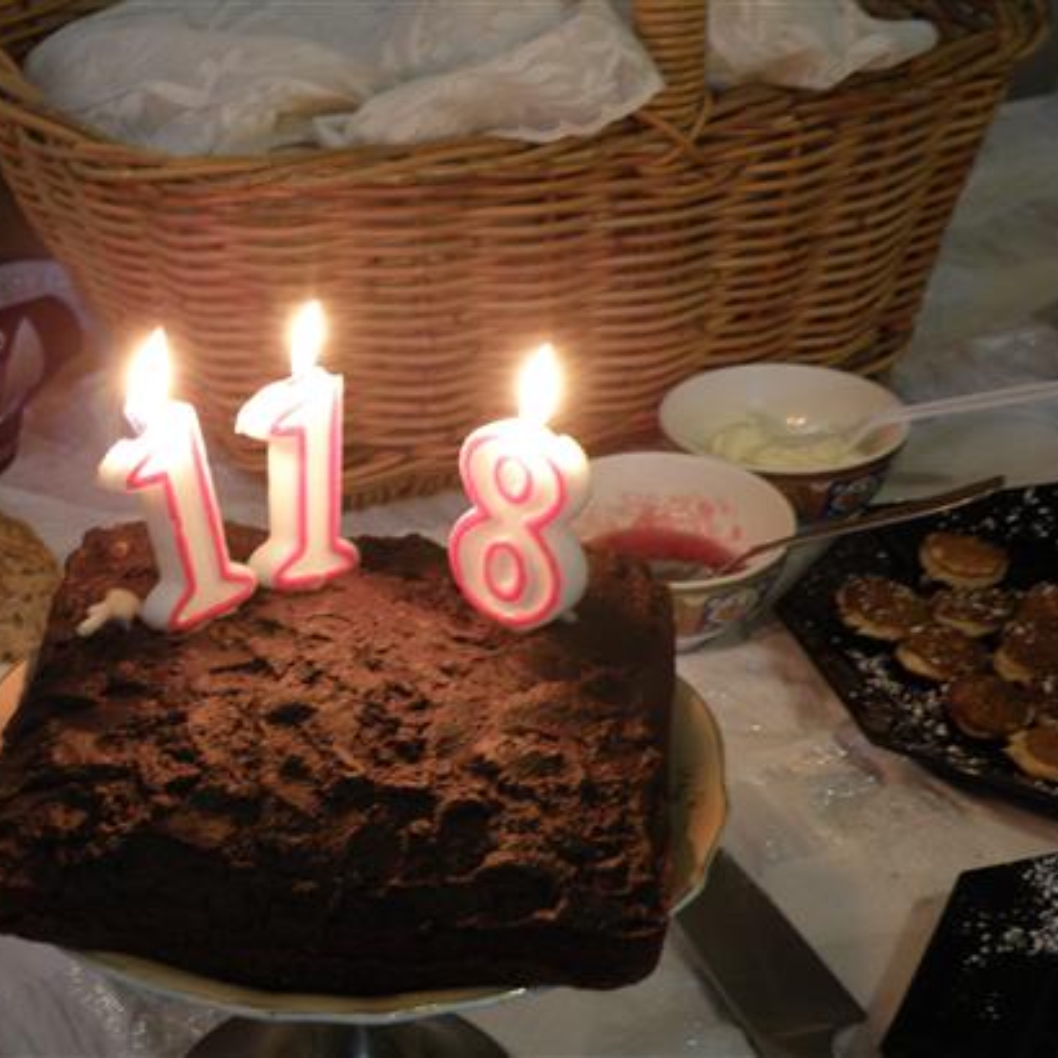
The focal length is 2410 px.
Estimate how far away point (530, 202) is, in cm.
108.1
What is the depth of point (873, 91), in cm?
112.2
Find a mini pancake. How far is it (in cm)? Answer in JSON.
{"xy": [961, 561], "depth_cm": 108.7}
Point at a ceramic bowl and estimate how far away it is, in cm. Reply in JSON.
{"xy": [801, 403], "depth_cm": 119.1}
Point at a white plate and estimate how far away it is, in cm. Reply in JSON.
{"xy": [406, 1007], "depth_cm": 75.6}
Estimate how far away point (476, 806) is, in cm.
78.6
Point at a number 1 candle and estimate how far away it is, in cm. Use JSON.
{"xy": [174, 499], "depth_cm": 83.1}
